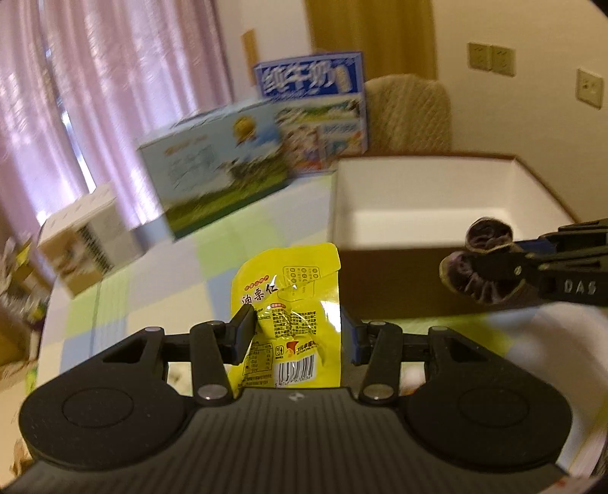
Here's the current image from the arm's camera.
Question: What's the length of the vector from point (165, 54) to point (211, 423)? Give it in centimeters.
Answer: 147.0

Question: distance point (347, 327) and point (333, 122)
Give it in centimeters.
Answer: 55.1

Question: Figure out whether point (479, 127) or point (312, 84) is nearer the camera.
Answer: point (312, 84)

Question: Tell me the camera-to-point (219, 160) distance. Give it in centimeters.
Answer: 50.4

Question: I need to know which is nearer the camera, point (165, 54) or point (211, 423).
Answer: point (211, 423)

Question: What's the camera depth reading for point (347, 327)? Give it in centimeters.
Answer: 11.7

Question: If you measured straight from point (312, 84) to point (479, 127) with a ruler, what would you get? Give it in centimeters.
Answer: 62.5

